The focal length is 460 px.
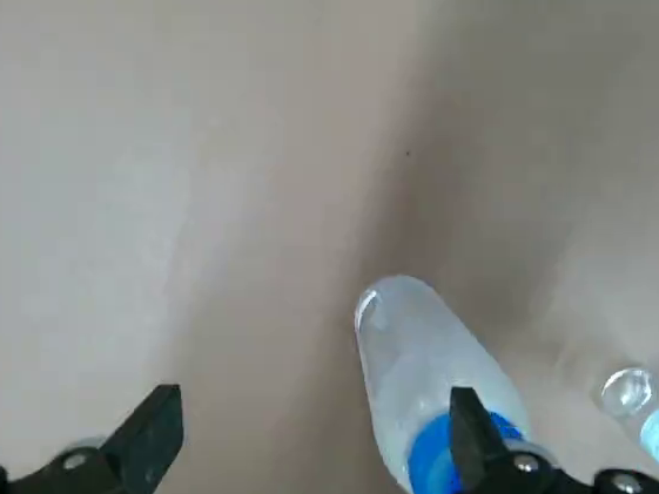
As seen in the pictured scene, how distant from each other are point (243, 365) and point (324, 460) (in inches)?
5.37

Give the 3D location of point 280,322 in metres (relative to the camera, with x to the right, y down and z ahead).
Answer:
(-0.049, 0.075, 0.458)

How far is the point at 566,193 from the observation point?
0.442 m

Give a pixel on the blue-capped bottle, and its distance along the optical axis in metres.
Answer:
(417, 367), 0.237 metres

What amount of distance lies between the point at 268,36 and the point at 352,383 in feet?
1.136

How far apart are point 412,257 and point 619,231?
21.3cm

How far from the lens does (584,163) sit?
1.437 ft

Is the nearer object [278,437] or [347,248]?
[347,248]

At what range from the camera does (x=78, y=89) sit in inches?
16.42

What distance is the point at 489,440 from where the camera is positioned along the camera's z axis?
0.350 ft

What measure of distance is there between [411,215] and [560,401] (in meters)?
0.264

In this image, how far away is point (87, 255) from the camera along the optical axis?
0.442 m

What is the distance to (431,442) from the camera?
0.179 m

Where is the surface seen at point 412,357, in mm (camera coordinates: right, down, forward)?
(46, 61, 249)

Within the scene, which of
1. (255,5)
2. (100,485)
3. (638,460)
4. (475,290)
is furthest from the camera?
(638,460)

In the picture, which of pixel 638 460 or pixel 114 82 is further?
pixel 638 460

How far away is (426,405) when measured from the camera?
0.204 metres

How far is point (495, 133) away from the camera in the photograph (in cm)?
43.1
